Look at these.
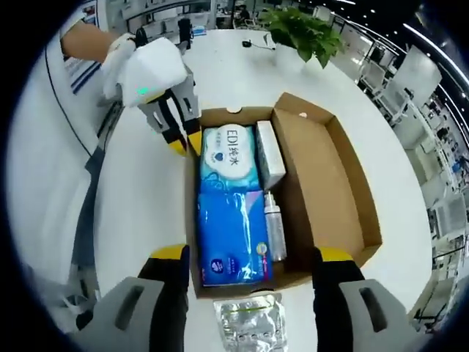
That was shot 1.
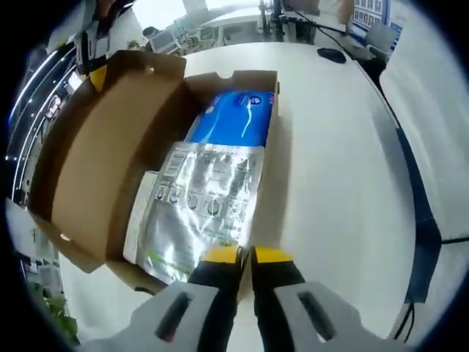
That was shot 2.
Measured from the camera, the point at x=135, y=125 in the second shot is 150 millimeters away.
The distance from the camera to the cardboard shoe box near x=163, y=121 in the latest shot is 186 millimeters.
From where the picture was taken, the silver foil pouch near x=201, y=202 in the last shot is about 141 millimeters away.
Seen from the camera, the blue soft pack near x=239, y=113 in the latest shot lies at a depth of 182 millimeters.
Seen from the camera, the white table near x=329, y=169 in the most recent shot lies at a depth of 197 millimeters.
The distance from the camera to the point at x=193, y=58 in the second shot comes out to 454 millimeters.
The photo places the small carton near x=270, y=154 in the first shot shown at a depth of 250 millimeters.
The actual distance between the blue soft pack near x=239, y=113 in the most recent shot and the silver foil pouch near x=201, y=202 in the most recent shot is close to 116 millimeters.
